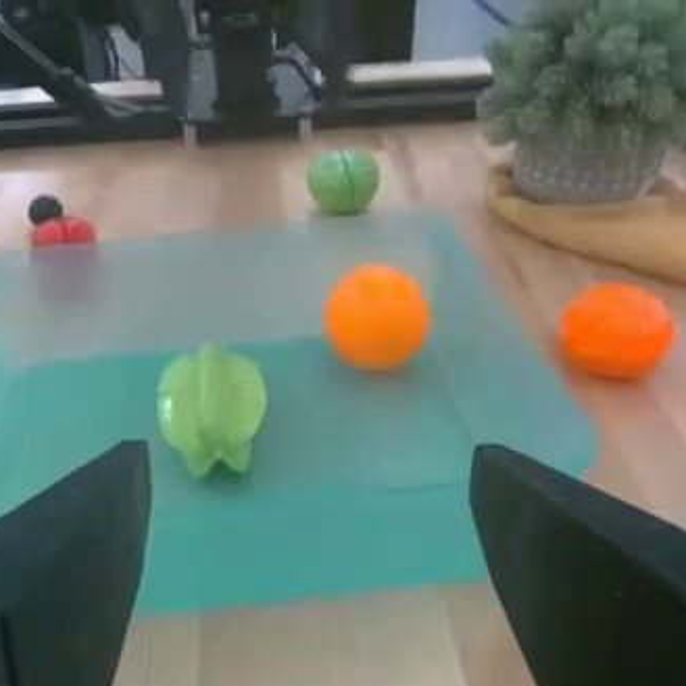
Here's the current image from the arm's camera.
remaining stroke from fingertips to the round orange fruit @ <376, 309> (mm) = 227
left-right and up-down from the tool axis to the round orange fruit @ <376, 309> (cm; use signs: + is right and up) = +5, -3
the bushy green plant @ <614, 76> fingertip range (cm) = 38
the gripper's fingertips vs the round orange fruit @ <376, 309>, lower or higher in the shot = lower
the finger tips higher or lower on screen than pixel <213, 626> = higher
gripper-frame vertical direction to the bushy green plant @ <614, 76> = up
